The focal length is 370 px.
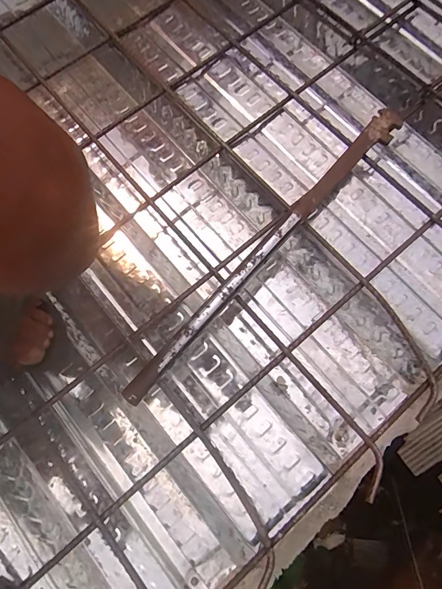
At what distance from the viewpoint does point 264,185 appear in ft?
1.851

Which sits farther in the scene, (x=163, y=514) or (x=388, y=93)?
(x=388, y=93)

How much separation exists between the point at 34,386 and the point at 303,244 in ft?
1.456

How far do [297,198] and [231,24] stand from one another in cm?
42.7

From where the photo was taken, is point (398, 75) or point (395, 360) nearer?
point (395, 360)

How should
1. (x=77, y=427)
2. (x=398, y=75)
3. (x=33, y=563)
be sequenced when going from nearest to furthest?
1. (x=33, y=563)
2. (x=77, y=427)
3. (x=398, y=75)

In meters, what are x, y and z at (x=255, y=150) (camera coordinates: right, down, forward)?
(0.056, -0.234, 0.599)

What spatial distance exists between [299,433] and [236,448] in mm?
85

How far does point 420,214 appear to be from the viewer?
59.7 cm

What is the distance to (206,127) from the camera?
1.954ft

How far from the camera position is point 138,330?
1.700ft

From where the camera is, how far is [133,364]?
506 millimetres

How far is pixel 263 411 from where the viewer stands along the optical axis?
0.484m

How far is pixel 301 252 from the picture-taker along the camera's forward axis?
56.9cm

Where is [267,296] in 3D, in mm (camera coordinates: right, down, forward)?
(73, 3, 577)

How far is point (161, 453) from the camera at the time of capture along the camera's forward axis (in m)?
0.518

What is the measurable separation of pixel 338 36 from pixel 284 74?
0.107 metres

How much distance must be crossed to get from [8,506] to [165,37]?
77.4cm

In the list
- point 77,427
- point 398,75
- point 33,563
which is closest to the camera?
point 33,563

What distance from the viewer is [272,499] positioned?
1.502 feet

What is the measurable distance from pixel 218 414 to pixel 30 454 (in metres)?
0.274

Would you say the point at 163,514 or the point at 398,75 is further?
the point at 398,75

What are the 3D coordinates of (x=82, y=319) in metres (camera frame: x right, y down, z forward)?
(-0.195, 0.035, 0.518)
